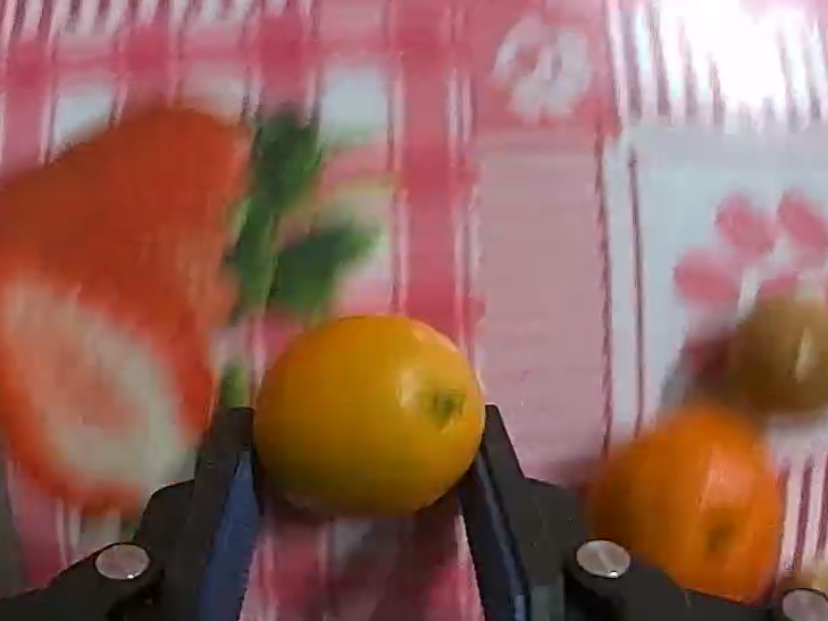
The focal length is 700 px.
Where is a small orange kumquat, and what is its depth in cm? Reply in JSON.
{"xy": [369, 412], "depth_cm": 9.6}
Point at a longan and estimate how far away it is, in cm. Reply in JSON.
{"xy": [791, 354], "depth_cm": 10.6}
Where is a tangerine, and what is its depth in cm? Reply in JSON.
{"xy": [690, 502], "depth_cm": 9.9}
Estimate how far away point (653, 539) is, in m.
0.10
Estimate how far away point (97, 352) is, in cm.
12.9
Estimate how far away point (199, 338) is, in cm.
12.9
